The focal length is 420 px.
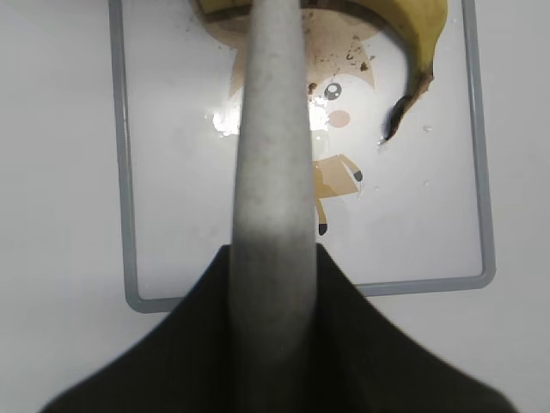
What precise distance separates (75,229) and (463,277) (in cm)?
23.7

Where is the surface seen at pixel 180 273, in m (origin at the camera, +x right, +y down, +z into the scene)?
(-0.058, 0.050, 0.255)

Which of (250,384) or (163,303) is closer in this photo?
(250,384)

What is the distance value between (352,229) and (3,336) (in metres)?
0.224

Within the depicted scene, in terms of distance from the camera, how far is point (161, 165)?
257mm

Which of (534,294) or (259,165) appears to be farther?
(534,294)

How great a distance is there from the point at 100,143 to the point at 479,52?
0.778ft

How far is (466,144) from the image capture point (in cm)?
25.6

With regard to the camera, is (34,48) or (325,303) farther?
(34,48)

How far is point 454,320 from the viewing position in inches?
10.27

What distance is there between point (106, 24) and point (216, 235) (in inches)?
5.76

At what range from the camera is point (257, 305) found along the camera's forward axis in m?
0.088

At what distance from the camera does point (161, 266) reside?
0.255 metres

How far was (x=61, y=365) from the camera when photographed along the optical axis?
0.851 feet

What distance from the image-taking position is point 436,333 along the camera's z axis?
26.1 centimetres

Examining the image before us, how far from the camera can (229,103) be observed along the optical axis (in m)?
0.257

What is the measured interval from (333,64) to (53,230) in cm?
19.8

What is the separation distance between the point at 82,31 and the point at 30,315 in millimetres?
177

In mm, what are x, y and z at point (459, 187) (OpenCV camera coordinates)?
(110, -2, 256)

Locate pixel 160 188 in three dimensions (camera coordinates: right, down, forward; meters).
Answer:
(-0.071, -0.002, 0.256)

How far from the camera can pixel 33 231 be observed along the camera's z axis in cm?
26.1
